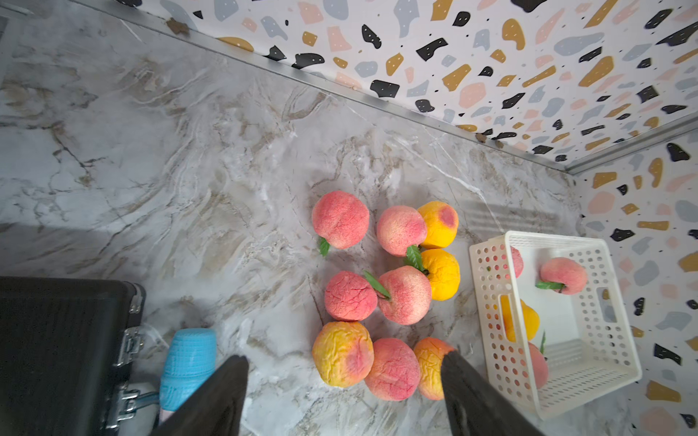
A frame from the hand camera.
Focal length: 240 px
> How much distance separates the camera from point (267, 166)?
Approximately 340 millimeters.
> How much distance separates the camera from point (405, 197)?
Approximately 431 millimeters.
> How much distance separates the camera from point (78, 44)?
Approximately 282 millimeters.
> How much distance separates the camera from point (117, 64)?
Approximately 293 millimeters.
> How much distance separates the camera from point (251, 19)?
Approximately 345 millimeters.
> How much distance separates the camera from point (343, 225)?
Approximately 300 millimeters.
